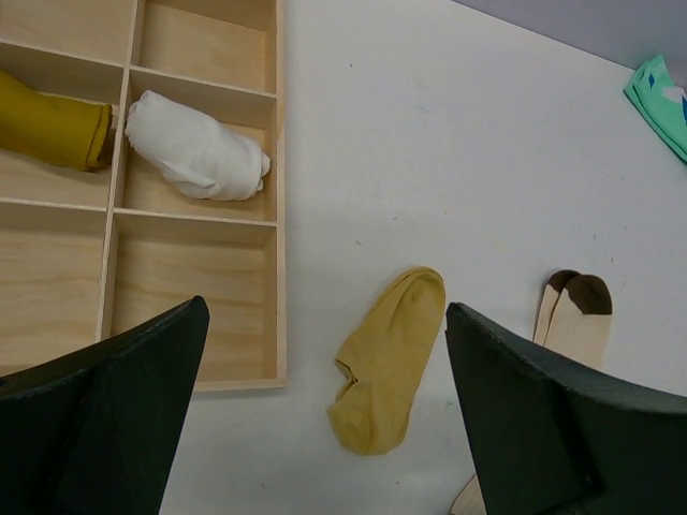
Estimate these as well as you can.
Q1. What's the approach-axis offset to the mustard sock at (382, 358) from the fingertips? Use centimeters. A rough figure will do. Just the number.
A1. 8

Q2. left or right for the white roll at (210, 161)
A2. left

Q3. Estimate the left/right move needed to align the gripper with the mustard sock at (382, 358). Use centimeters. A rough figure will do. Just the number. Positive means left.
A3. -4

Q4. After a 7 centimetres push forward along its pointing axis, is the end effector still shy of the white roll at (210, 161)? Reply YES or NO.
A4. YES

